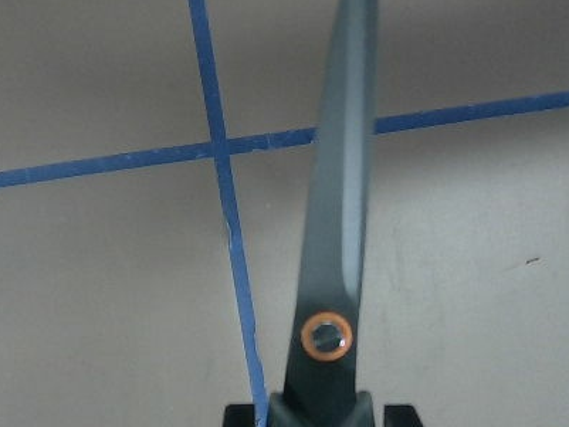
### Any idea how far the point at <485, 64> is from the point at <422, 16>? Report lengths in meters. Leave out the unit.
0.051

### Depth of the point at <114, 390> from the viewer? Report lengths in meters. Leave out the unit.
0.437

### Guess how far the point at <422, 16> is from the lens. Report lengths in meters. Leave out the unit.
0.415

